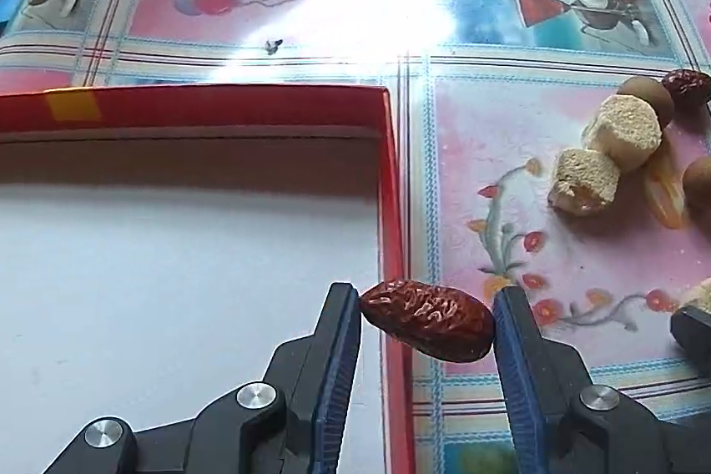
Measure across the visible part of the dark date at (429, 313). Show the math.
Physical size: about 1.6 cm
Opposite edges: (413, 347), (443, 286)
Apparent size = sqrt((443 - 413)^2 + (347 - 286)^2) = 68 px
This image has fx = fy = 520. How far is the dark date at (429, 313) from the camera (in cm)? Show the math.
Depth = focal length * physical size / apparent size = 520 * 1.6 / 68 = 12.2 cm
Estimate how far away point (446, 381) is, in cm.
15.7
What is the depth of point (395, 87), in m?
0.216
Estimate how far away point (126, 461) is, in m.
0.061
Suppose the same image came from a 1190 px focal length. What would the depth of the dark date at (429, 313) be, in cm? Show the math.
Depth = focal length * physical size / apparent size = 1190 * 1.6 / 68 = 28.0 cm
